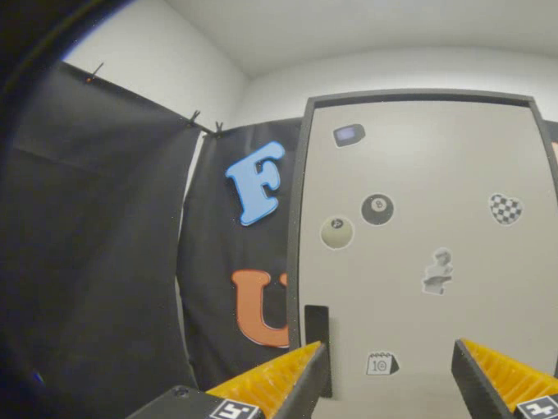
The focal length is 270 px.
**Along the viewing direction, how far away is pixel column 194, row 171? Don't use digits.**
one hundred thirty-six centimetres

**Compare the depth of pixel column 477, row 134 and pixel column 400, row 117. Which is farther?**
pixel column 400, row 117

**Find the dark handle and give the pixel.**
column 317, row 321

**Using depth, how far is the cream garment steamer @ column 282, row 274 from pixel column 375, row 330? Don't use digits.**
cream garment steamer not visible

